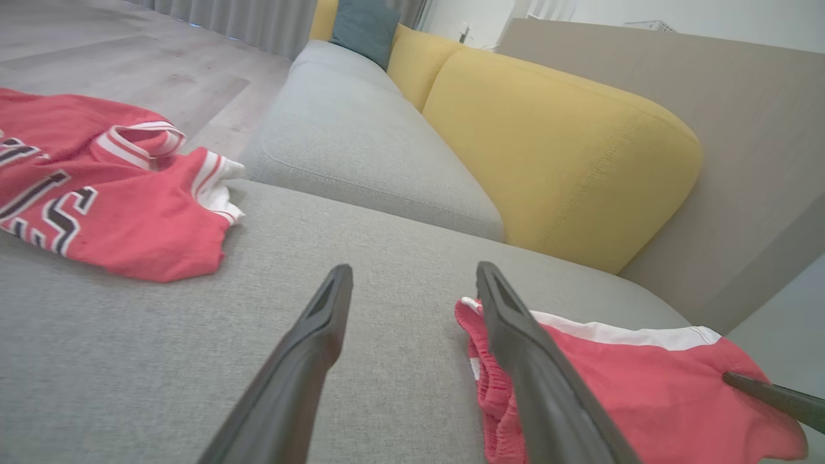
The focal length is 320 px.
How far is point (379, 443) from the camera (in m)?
0.181
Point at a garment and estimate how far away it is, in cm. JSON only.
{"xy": [688, 421], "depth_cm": 25.0}
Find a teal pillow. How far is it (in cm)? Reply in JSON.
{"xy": [365, 26], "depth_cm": 230.7}
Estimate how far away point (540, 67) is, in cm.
91.1
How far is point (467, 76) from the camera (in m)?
1.178
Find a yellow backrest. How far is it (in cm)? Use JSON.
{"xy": [580, 155], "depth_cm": 63.5}
